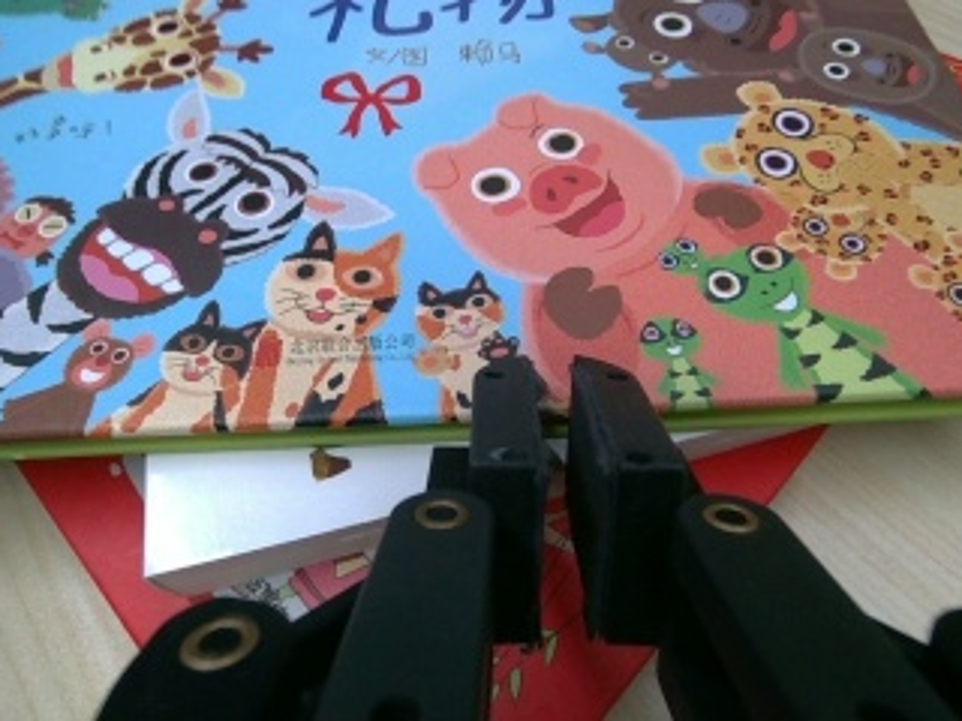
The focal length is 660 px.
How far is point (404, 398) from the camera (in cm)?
9.6
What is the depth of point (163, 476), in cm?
10.0
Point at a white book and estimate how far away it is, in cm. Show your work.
Pixel: (254, 512)
Opposite edges: (284, 452), (289, 569)
Size in pixels = √((289 − 284)² + (569 − 452)²) = 117 px
Real size ≈ 1.8 cm
Depth = focal length × real size / size in pixels = 660 × 1.8 / 117 = 10.2 cm
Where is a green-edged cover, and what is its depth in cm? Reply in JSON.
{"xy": [449, 226], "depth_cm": 11.3}
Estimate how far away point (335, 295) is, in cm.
10.4
